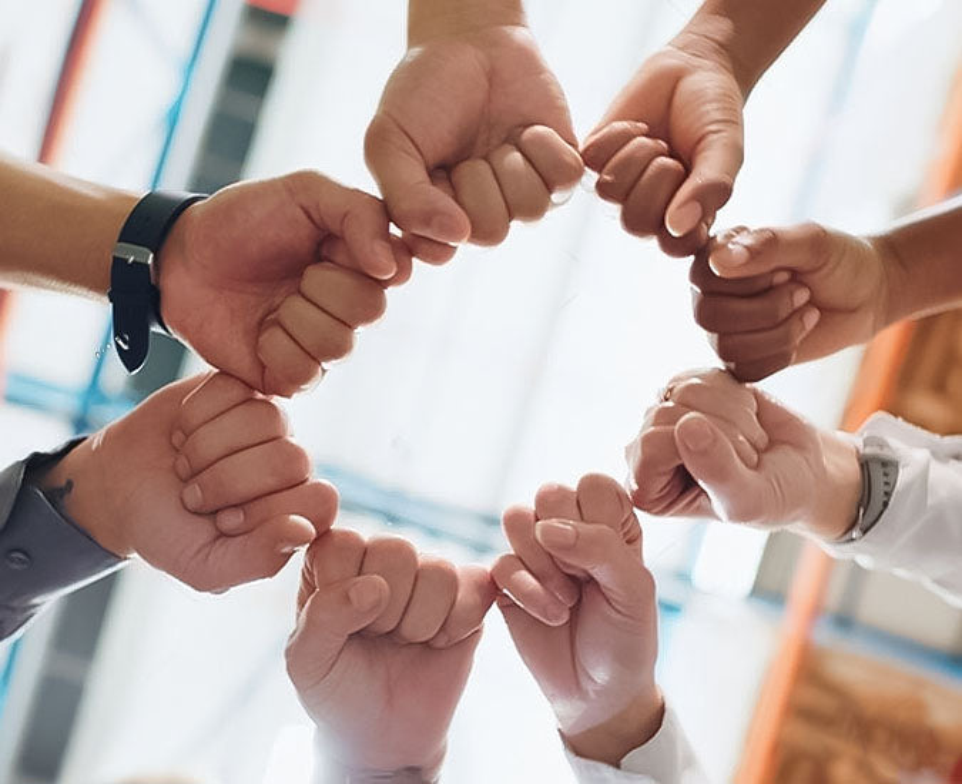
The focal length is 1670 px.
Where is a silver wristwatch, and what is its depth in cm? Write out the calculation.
Position in the image: (872, 485)
Edges: (857, 540), (884, 439)
Size in pixels = √((884 − 857)² + (540 − 439)²) = 105 px
Real size ≈ 5.5 cm
Depth = focal length × real size / size in pixels = 1670 × 5.5 / 105 = 87.5 cm
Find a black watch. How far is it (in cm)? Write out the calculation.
Position in the image: (140, 272)
Edges: (124, 367), (158, 191)
Size in pixels = √((158 − 124)² + (367 − 191)²) = 179 px
Real size ≈ 8.4 cm
Depth = focal length × real size / size in pixels = 1670 × 8.4 / 179 = 78.4 cm
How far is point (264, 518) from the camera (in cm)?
76.3
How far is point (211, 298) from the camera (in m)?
0.785
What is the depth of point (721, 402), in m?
0.805
